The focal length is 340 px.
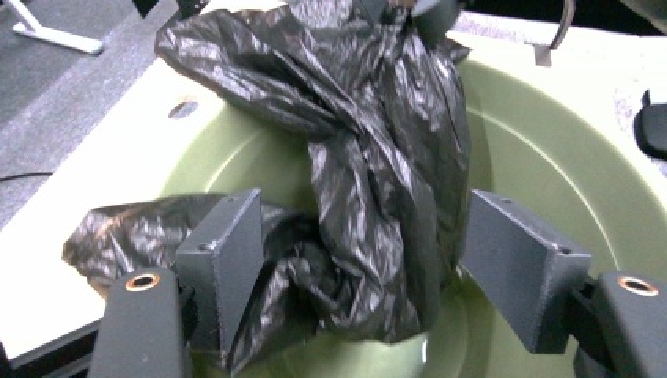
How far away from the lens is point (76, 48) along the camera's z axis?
1.559 meters

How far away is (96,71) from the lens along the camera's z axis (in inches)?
59.19

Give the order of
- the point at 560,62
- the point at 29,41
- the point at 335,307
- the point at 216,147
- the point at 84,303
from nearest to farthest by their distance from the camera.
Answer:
1. the point at 335,307
2. the point at 216,147
3. the point at 84,303
4. the point at 560,62
5. the point at 29,41

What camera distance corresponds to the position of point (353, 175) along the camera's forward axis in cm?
15.3

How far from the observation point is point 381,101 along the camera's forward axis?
0.533ft

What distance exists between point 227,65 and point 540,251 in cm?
15.2

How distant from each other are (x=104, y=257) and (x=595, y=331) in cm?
14.1

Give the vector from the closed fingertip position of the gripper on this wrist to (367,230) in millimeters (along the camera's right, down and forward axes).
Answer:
(5, 11, 36)

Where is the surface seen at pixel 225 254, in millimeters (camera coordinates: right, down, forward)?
(-23, 14, 74)

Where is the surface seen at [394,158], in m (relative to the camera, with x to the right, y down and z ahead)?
(0.027, -0.014, 0.153)

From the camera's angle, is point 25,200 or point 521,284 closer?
point 521,284

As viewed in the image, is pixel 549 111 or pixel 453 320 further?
pixel 453 320

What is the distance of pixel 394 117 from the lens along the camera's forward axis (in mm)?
159

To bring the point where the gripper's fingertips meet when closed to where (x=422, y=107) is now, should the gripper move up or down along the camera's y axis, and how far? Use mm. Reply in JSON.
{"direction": "up", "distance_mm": 46}

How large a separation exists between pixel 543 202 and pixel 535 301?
13.5 cm

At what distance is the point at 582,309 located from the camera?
0.066 m

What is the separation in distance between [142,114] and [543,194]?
0.455m

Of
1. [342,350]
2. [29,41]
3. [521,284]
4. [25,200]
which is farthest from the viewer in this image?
[29,41]

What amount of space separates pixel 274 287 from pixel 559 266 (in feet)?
0.317

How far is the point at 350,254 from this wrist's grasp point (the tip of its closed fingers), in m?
0.039

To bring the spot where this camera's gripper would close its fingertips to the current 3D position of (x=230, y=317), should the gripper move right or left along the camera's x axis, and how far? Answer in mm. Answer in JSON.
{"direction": "left", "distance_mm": 33}

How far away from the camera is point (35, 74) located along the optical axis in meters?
1.509

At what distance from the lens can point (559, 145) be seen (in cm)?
17.1

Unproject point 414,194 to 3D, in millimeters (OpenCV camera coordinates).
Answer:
(36, 2, 153)

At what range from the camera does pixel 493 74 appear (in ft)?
0.592

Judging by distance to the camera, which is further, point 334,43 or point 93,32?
point 93,32

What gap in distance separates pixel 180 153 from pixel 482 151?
0.171m
